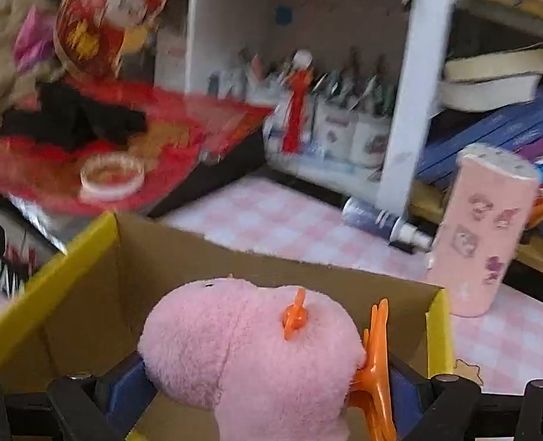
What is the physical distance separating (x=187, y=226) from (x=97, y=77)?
0.427 meters

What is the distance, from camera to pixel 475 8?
18.23 inches

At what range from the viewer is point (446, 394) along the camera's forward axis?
8.2 centimetres

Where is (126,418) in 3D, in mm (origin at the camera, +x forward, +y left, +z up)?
(97, 36, -49)

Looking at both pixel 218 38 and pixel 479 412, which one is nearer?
pixel 479 412

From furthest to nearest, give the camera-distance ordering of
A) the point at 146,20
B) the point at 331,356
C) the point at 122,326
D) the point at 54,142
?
1. the point at 146,20
2. the point at 54,142
3. the point at 122,326
4. the point at 331,356

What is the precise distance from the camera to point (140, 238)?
296mm

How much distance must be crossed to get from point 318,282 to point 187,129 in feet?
1.287

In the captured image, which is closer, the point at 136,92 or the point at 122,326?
the point at 122,326

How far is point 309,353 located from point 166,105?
623mm

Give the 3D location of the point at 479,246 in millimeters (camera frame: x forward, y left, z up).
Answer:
(373, -193, -22)

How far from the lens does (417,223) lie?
0.529 meters

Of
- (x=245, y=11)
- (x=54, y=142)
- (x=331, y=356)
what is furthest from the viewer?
(x=245, y=11)

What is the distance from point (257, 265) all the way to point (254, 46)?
2.131ft

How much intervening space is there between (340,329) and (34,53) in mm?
965

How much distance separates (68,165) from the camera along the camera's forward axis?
0.524m

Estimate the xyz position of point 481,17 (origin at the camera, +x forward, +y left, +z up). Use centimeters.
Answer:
(48.4, -27.5, 27.2)

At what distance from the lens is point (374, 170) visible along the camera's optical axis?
0.693m

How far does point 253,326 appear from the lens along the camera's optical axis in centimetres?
10.9

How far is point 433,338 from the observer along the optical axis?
0.234 meters

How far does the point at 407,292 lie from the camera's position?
10.36 inches

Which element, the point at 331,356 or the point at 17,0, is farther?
the point at 17,0

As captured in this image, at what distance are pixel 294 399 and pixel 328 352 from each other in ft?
0.048
